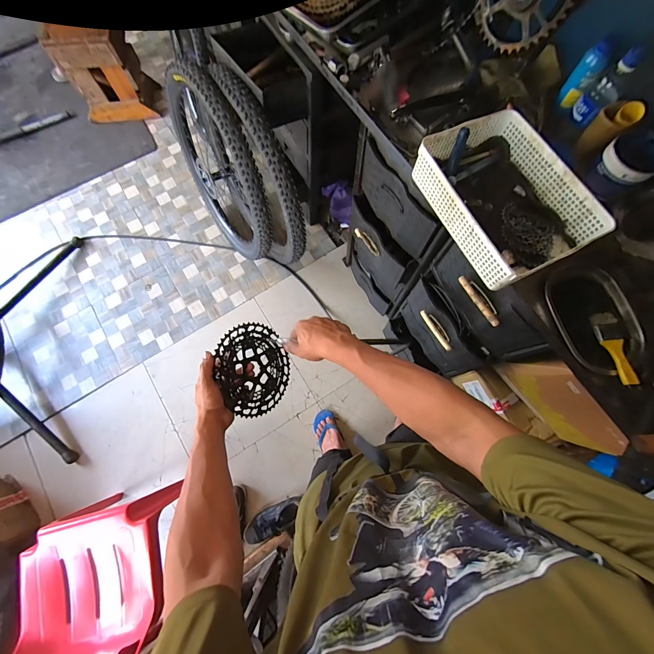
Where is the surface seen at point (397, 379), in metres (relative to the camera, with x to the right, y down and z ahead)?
(0.096, 0.072, 0.421)

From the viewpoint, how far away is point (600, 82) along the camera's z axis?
62.1cm

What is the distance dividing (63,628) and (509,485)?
129.0 cm

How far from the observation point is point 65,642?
33.63 inches

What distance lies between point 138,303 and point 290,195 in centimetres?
101.9

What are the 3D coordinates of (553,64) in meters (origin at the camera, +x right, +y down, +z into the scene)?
(0.503, -0.583, 0.686)

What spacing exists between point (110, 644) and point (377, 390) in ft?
3.581

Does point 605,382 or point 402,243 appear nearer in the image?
point 605,382

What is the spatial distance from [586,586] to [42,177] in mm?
2498

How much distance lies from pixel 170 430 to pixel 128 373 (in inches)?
13.22

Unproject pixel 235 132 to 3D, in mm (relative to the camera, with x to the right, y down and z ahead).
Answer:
(-282, -603, 955)

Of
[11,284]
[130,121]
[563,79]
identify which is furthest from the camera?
[130,121]

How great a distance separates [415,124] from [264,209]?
0.567 meters

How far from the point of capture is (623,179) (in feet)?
2.004

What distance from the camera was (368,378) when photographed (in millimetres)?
456

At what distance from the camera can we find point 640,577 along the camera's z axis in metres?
0.175

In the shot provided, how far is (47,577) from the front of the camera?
2.925 feet

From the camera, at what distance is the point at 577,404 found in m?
0.711

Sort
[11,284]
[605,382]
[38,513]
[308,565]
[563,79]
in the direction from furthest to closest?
[11,284]
[38,513]
[563,79]
[605,382]
[308,565]

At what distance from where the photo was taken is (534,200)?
0.667 metres

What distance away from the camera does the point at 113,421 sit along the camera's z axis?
1.398m

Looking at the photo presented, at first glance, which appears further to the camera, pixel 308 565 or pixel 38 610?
pixel 38 610

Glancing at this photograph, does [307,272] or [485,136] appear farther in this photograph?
[307,272]
